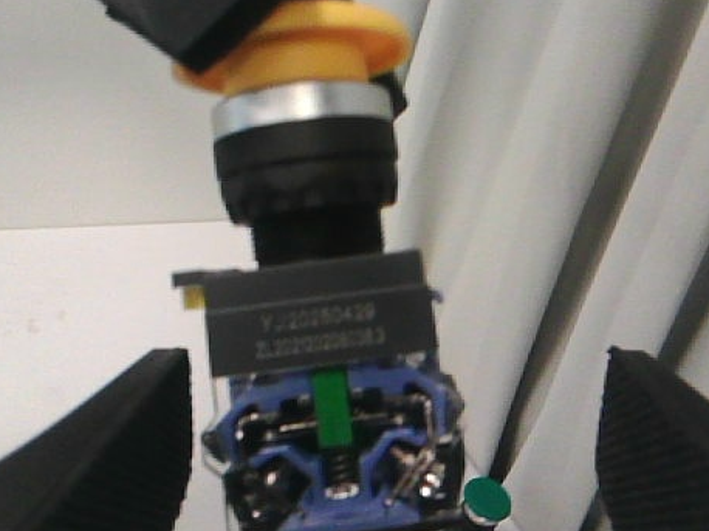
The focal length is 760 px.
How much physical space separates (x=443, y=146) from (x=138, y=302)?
0.352 m

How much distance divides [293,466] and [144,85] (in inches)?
30.11

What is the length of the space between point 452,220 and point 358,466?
64.3cm

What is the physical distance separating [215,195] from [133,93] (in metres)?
0.173

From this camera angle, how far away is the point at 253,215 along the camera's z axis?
4.34 inches

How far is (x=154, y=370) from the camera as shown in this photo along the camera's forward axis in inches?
4.14

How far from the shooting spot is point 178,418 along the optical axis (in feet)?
0.365

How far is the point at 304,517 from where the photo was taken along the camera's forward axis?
0.343 ft

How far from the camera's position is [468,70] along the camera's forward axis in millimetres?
670

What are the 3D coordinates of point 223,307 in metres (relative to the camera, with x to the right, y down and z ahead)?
(-0.018, 0.006, 0.104)

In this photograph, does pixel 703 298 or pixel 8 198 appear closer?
pixel 703 298

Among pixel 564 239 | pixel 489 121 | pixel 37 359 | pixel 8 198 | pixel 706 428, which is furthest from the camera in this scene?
pixel 8 198

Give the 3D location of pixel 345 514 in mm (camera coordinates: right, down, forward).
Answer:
(-1, 33, 104)

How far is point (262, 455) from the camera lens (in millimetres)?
105

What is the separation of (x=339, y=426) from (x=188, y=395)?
0.026 m

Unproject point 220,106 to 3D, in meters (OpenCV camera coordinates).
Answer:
(-0.019, -0.023, 0.111)

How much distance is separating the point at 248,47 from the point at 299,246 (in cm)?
2.9

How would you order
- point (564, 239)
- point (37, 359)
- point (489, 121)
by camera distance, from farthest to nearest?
1. point (37, 359)
2. point (489, 121)
3. point (564, 239)

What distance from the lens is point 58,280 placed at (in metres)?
0.800

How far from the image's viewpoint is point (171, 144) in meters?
0.865

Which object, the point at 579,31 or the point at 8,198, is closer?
the point at 579,31

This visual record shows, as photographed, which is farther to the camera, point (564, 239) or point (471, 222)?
point (471, 222)

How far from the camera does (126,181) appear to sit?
871 mm
